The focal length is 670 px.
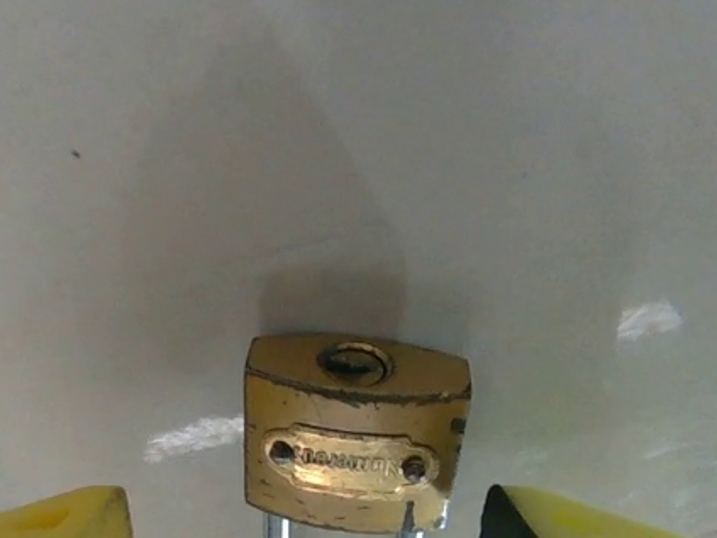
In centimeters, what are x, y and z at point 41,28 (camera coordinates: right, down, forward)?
(-3.7, -2.8, 7.5)

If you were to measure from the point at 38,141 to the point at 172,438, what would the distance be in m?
0.051

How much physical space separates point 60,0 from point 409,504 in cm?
7.8

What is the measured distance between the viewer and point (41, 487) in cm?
11.3

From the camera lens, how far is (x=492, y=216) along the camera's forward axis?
0.085 meters

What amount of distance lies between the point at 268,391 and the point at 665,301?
5.3cm

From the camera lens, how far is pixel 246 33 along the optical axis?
7.5 cm

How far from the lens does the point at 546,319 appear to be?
9.1 centimetres

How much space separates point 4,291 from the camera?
3.67 inches

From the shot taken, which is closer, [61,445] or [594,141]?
[594,141]

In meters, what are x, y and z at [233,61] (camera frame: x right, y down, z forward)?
(-0.015, -0.024, 0.077)

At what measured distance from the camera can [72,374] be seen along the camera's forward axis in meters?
0.100

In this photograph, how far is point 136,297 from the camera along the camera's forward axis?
0.093m

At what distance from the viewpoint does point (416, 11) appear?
0.073m

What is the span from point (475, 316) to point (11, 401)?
0.246ft

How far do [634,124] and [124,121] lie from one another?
60 mm

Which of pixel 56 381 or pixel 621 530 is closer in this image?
pixel 621 530

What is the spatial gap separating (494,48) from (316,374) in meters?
0.044

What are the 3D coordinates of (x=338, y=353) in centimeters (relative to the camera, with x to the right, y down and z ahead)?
(-0.3, 1.1, 9.0)

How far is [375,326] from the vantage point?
93mm
